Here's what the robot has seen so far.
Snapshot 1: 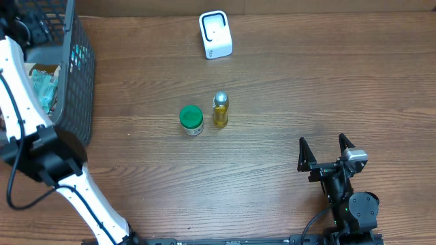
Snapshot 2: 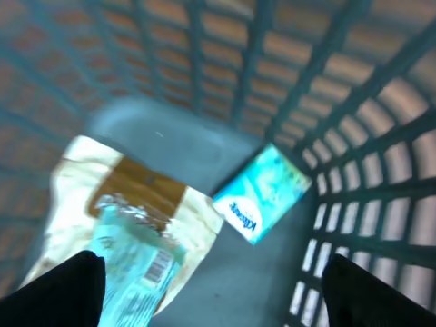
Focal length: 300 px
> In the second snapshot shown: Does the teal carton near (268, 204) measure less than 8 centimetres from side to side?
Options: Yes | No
Yes
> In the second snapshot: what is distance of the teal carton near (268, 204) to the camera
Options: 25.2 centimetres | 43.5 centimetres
25.2 centimetres
